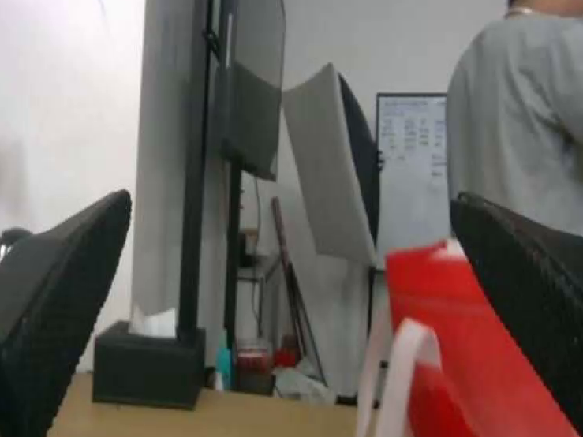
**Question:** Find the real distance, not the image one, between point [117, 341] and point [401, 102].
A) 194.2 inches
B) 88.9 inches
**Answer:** B

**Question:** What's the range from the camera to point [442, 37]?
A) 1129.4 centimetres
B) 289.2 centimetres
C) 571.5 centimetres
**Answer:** B

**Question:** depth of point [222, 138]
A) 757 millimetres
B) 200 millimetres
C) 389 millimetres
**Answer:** A

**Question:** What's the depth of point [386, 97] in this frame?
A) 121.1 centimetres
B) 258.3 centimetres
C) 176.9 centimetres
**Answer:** B

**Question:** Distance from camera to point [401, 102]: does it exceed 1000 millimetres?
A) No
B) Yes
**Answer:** B

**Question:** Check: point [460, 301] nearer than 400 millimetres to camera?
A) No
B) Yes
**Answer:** B

